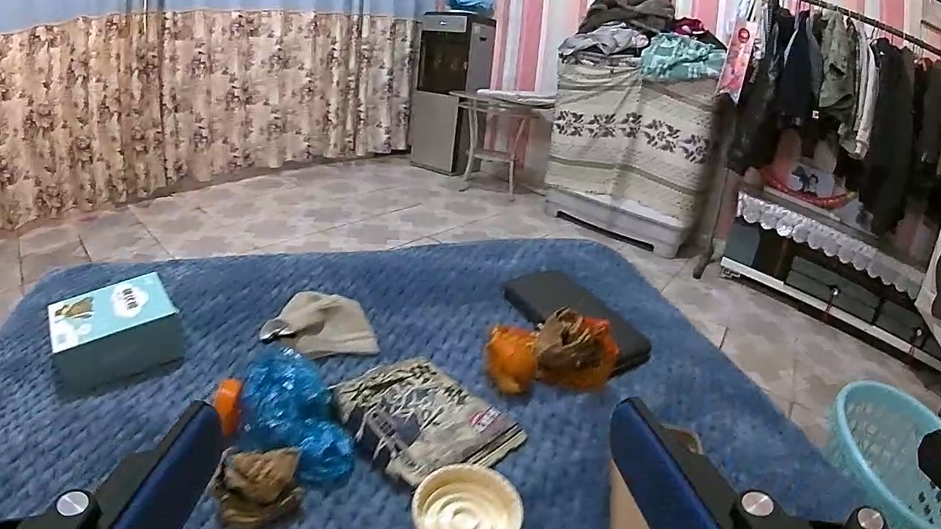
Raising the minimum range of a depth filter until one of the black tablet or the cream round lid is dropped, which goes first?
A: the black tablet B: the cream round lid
B
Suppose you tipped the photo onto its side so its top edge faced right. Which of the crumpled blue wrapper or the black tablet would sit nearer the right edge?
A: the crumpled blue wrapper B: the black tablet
B
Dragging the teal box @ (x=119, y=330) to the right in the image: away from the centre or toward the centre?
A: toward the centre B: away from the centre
A
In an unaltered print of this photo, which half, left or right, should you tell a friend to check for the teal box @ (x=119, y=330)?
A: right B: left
B
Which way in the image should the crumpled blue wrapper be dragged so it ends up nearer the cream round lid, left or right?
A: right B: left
A
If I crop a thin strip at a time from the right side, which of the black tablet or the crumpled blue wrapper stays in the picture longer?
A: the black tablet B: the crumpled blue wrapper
B
